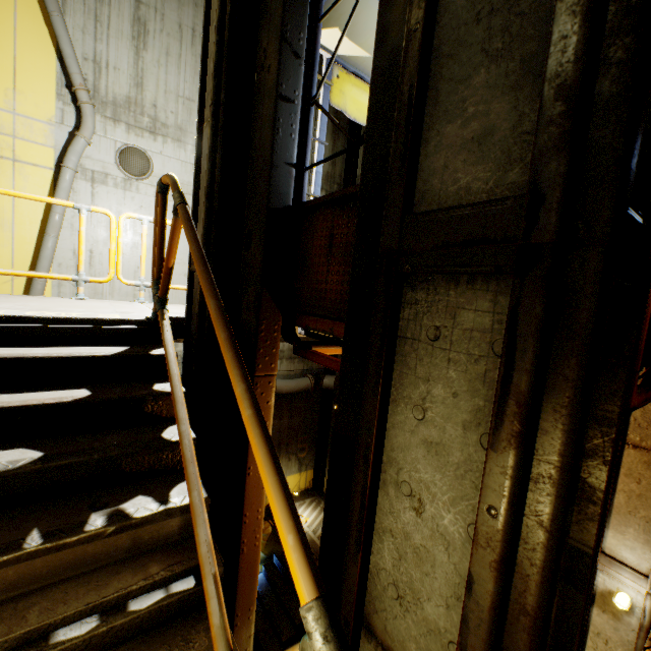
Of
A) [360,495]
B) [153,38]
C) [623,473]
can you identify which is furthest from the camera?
[153,38]

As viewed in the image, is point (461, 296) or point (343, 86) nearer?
point (461, 296)

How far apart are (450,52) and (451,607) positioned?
5.99 feet

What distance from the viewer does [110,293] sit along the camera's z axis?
820 centimetres

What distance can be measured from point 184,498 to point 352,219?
2253 mm

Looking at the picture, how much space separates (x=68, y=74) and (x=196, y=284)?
758 centimetres

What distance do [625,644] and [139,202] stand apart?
11.5 meters

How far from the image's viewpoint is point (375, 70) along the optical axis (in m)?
1.82

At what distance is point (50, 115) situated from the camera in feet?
23.4

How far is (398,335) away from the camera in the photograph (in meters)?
1.25

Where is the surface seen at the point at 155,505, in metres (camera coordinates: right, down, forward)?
(-1.04, 1.10, 1.99)

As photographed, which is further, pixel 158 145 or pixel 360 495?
pixel 158 145

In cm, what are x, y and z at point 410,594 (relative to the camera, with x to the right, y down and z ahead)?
(31, 97, 117)

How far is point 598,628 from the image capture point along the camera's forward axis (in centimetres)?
388

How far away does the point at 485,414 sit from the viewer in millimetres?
968

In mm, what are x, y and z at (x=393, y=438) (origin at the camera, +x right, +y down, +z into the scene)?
(261, 437, 1255)

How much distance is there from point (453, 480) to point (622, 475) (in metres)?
4.22

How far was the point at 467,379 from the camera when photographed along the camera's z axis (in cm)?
102

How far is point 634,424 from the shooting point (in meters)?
3.67

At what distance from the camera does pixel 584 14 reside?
0.75m

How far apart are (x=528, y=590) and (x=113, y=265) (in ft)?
18.5

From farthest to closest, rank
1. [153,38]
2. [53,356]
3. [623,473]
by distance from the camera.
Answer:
1. [153,38]
2. [623,473]
3. [53,356]

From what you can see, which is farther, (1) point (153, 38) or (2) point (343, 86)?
(1) point (153, 38)
